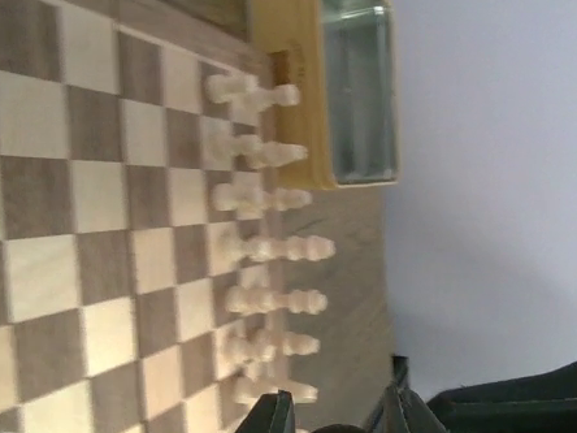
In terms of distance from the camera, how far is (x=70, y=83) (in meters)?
0.221

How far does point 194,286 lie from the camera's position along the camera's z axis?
0.284 metres

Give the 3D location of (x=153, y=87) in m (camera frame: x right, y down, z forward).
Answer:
(-0.067, -0.064, 0.264)

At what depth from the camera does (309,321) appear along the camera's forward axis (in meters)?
0.460

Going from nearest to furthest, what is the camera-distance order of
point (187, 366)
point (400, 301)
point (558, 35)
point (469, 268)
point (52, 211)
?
point (52, 211) < point (187, 366) < point (558, 35) < point (469, 268) < point (400, 301)

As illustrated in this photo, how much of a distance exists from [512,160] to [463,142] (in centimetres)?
6.5

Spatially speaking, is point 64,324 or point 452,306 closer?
point 64,324

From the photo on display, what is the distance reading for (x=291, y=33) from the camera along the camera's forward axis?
1.220ft

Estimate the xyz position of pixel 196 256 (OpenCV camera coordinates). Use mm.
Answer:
(-50, 23, 288)

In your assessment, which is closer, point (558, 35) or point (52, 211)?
point (52, 211)

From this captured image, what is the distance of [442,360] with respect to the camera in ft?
2.301

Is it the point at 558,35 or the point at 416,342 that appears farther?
the point at 416,342

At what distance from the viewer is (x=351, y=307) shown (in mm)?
548

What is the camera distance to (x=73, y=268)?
0.218m

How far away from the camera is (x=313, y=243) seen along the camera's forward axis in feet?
1.029

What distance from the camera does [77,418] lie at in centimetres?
21.5

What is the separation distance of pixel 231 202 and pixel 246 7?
0.169m

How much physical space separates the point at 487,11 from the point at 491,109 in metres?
0.116

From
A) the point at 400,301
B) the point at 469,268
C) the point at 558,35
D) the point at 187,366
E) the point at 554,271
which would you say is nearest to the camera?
the point at 187,366

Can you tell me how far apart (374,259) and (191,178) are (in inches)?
14.90

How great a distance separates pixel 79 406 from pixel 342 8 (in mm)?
434

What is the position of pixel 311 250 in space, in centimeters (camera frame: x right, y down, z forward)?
(1.4, 2.1, 31.4)

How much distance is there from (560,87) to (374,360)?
393mm
